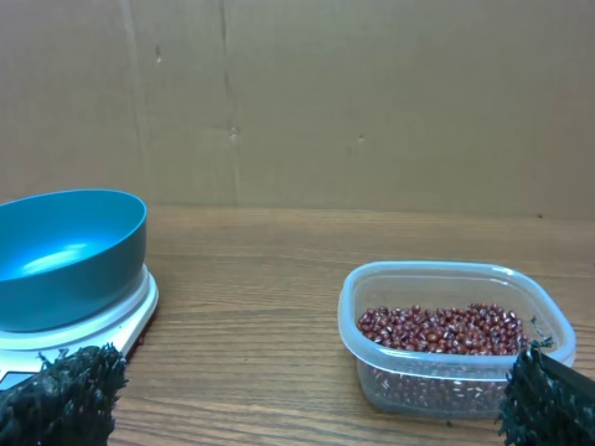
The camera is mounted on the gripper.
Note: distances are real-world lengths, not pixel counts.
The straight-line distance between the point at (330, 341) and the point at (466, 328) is 12 cm.
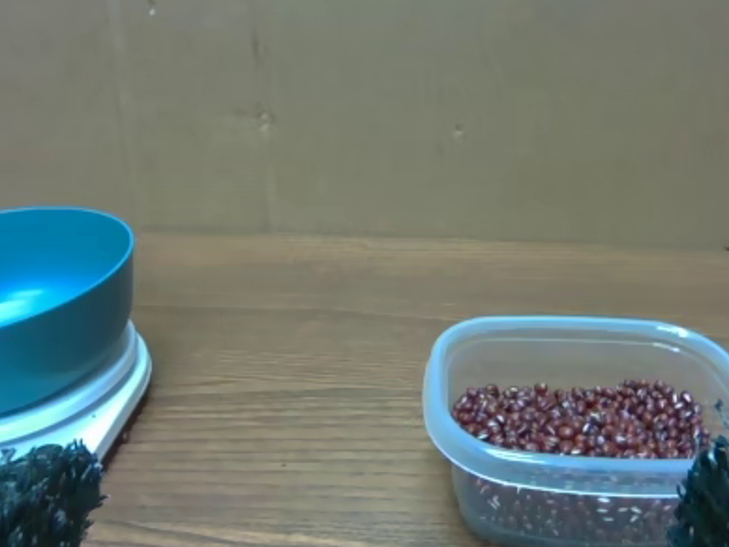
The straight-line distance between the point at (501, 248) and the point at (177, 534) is 40 cm.
